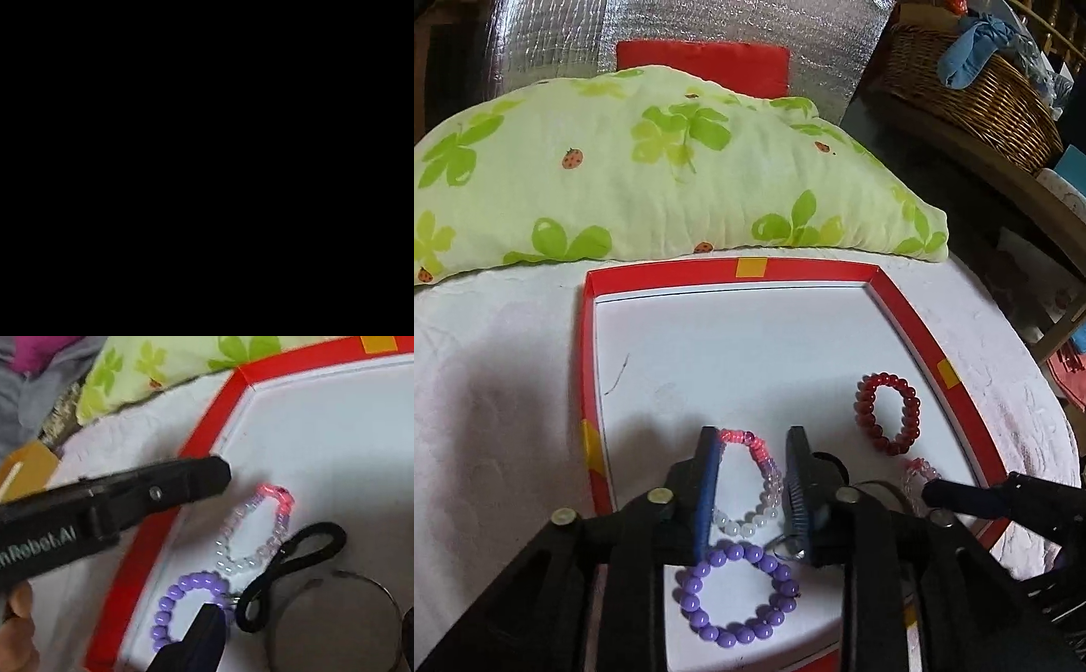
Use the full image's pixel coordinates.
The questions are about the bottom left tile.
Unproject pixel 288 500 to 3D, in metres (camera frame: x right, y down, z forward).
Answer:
(0.046, -0.002, 0.199)

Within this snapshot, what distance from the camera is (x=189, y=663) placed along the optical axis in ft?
0.295

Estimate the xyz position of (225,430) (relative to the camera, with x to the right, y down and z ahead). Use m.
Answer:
(0.014, -0.059, 0.288)

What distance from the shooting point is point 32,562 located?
0.313ft

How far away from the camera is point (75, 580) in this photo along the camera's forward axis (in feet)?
1.038

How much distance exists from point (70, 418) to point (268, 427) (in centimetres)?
47.3

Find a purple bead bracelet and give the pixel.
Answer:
(186,608)

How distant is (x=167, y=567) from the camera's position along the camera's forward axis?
0.237 metres

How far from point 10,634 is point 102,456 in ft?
1.126

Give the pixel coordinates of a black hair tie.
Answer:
(292, 567)

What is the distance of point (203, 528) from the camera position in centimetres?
23.7

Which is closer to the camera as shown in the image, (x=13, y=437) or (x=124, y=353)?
(x=124, y=353)

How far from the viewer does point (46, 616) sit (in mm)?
320

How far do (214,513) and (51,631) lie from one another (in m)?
0.197

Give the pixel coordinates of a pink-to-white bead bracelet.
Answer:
(254, 531)

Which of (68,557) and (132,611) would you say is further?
(132,611)

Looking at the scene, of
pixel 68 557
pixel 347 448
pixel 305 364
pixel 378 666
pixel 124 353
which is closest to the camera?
pixel 68 557

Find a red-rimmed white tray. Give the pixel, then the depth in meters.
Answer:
(304, 357), 0.262 meters

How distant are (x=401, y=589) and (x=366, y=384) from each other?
0.153 metres

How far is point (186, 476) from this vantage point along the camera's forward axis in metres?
0.148

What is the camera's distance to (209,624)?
108 mm
